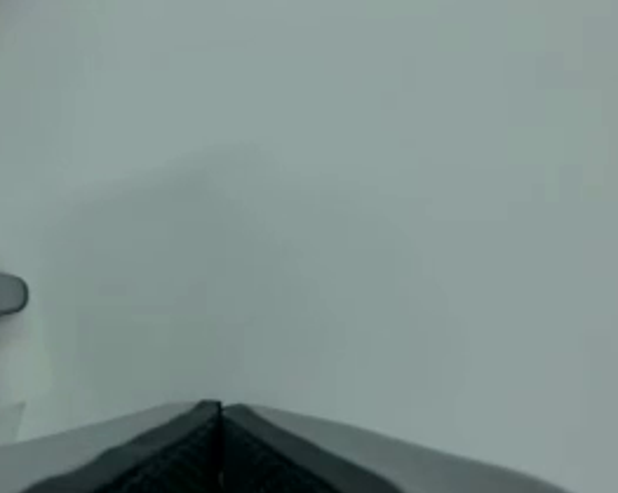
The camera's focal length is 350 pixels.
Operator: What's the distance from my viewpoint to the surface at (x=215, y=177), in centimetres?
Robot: 38.4 cm
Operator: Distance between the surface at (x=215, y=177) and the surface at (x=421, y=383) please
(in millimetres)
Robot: 295 mm
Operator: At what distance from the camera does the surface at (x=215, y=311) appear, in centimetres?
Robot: 36.3 cm
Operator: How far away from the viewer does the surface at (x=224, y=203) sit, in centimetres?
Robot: 37.7 cm
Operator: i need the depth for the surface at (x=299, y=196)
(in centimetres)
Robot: 35.8 cm
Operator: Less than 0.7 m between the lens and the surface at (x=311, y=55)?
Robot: Yes
